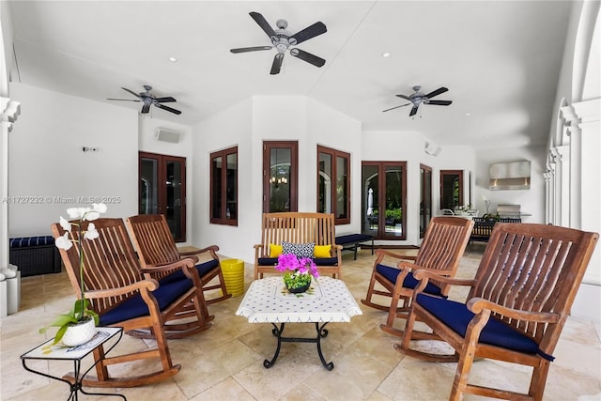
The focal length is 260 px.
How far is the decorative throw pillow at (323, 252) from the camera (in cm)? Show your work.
Edge pixels: (313, 251), (330, 251)
Real span ≈ 21.5 cm
Apparent span = 330 − 313 = 17 px
Distance from the camera = focal length × real span ÷ apparent span = 260 × 21.5 ÷ 17 = 328.8 cm
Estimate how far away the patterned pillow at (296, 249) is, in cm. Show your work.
Edge pixels: (282, 249), (314, 250)
Real span ≈ 37.4 cm
Apparent span = √((314 − 282)² + (250 − 249)²) = 32 px
Distance from the camera = focal length × real span ÷ apparent span = 260 × 37.4 ÷ 32 = 303.9 cm
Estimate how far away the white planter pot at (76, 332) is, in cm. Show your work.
Edge pixels: (61, 340), (96, 329)
Real span ≈ 17.8 cm
Apparent span = √((96 − 61)² + (340 − 329)²) = 37 px
Distance from the camera = focal length × real span ÷ apparent span = 260 × 17.8 ÷ 37 = 125.1 cm
